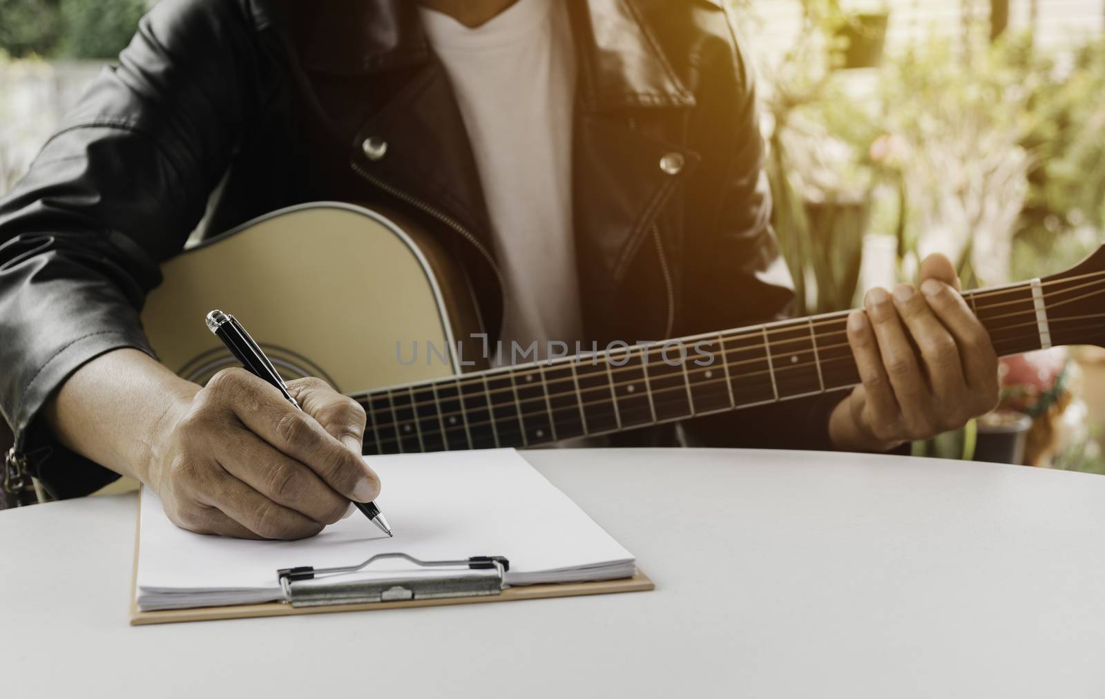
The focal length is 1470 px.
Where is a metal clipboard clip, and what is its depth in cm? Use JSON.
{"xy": [394, 584], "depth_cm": 64.3}
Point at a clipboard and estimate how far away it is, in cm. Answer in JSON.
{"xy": [387, 593], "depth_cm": 64.2}
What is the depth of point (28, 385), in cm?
88.2
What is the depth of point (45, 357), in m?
0.881
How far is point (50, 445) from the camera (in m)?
0.898
